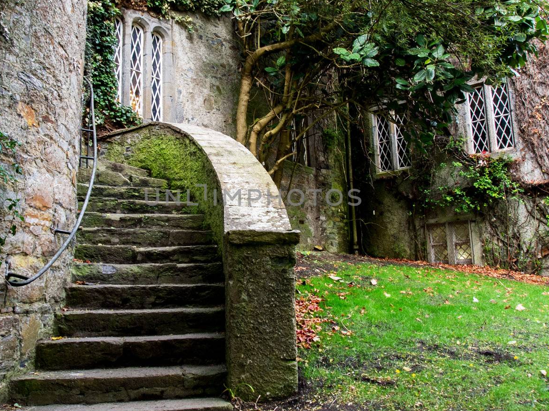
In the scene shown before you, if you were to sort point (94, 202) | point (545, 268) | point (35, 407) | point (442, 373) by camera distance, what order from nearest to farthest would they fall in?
point (35, 407) < point (442, 373) < point (94, 202) < point (545, 268)

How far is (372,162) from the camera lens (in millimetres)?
10486

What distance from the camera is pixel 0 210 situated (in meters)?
3.10

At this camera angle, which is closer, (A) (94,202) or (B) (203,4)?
(A) (94,202)

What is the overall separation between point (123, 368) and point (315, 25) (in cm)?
647

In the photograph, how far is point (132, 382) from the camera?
321 cm

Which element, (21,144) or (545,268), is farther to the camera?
(545,268)

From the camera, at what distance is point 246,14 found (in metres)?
8.20

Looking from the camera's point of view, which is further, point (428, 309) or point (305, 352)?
point (428, 309)

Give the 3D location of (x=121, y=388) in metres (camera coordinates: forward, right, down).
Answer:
(3.19, -1.05, 1.25)

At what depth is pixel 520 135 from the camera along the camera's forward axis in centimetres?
870

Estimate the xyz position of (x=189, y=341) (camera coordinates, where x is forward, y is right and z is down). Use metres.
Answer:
(3.54, -0.64, 1.03)

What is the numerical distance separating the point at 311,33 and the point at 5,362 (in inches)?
273

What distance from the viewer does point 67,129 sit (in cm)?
391

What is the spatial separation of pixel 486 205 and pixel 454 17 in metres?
6.56

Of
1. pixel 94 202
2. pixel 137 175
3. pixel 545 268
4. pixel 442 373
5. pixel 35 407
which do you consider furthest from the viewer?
pixel 545 268

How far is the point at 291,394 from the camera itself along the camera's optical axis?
3.32 metres

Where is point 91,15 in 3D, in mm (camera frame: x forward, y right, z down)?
(7431, -2981, -3094)

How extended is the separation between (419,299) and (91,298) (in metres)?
3.84

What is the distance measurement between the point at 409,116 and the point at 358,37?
187 centimetres

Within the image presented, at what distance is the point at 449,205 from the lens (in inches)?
377

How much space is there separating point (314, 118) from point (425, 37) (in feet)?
12.6

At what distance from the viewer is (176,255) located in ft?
14.6
